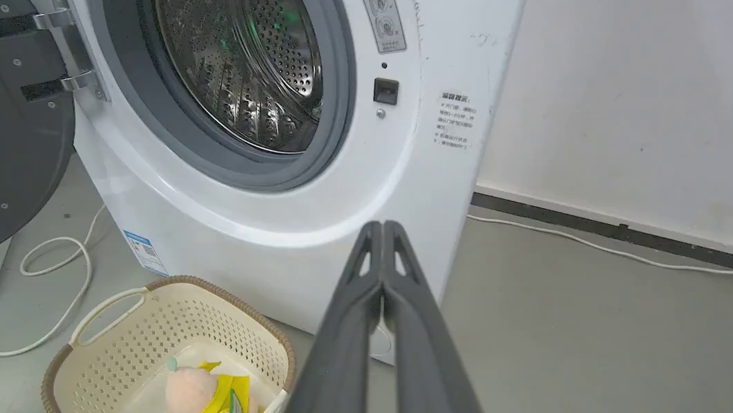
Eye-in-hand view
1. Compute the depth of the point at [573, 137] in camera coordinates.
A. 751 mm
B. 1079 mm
A
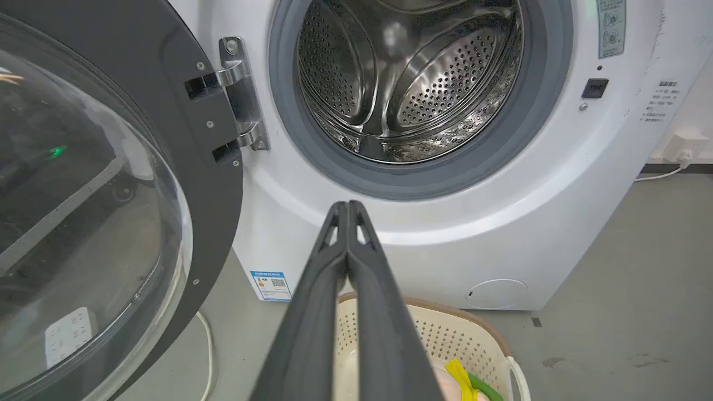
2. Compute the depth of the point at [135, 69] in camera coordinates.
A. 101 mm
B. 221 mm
B
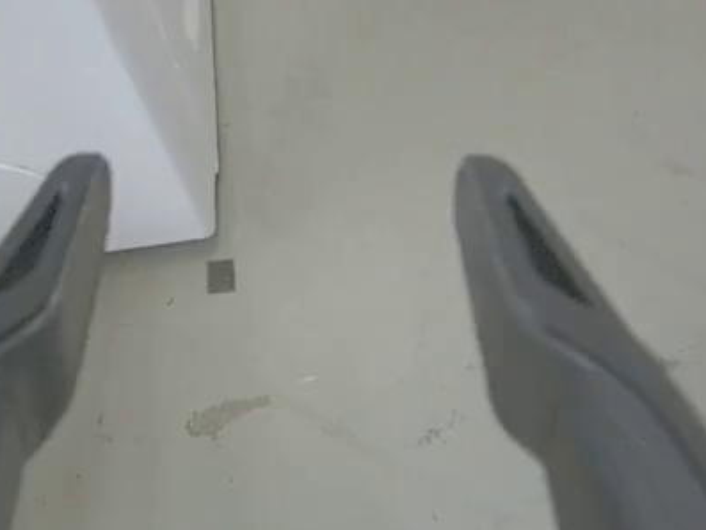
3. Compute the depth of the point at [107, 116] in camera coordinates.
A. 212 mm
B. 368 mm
B
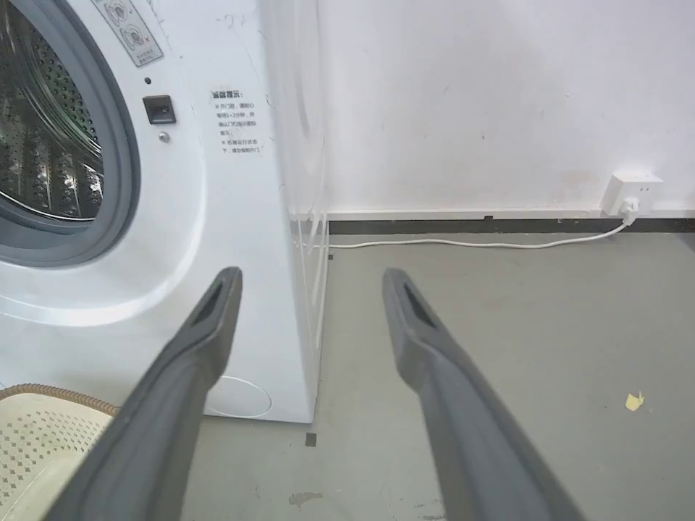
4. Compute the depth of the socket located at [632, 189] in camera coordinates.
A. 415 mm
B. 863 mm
B
